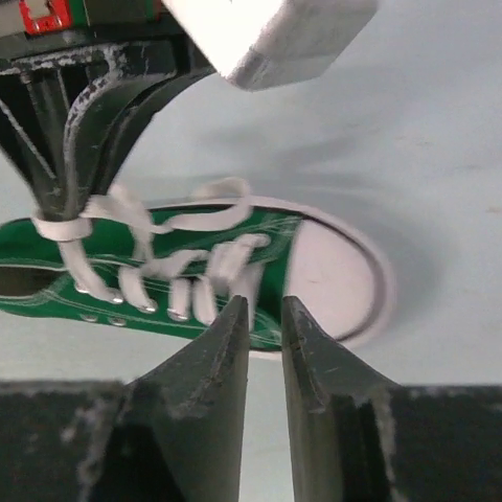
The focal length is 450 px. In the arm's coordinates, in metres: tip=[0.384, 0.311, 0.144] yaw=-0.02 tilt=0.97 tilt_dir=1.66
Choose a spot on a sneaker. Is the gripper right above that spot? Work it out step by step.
Sneaker: pixel (133, 267)
Where the gripper would land: (302, 296)
Offset right in the picture: about -0.081 m
Offset up in the picture: about 0.017 m
Picture right, in the arm's axes = (cos(yaw), sin(yaw)) = (cos(-0.02), sin(-0.02)) = (1.000, -0.020)
Picture up, in the arm's axes = (-sin(yaw), cos(yaw)) = (0.020, 1.000)
Move = offset right * picture right + offset up * picture up = -0.081 * (1.000, -0.020) + 0.017 * (0.020, 1.000) = (-0.081, 0.019) m
Target = tip + move = (0.384, 0.311) + (-0.081, 0.019) = (0.303, 0.330) m
Length of the move = sqrt((-0.081)^2 + 0.019^2) = 0.083 m
Lined up (within 0.02 m)? 0.083 >= 0.02, so no
